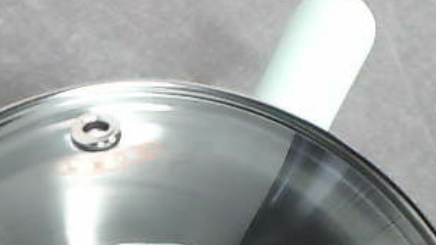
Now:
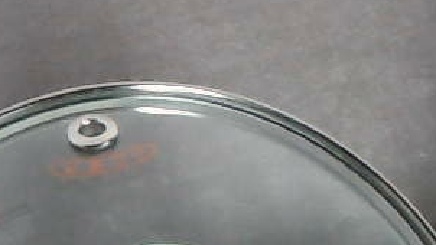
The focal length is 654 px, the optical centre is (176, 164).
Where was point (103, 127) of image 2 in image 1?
moved
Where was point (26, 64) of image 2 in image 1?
out of view
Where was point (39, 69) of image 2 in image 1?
out of view
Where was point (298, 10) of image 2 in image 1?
out of view
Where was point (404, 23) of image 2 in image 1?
out of view
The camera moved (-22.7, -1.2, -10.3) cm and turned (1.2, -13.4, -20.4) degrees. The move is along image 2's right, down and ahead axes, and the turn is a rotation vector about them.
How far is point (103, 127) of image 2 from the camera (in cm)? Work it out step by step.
Same point in image 1: it moved, so can't triangulate
Estimated depth ≈ 17.5 cm
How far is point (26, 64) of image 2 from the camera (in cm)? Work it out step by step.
Same point in image 1: out of view, so can't triangulate
Estimated depth ≈ 45.4 cm
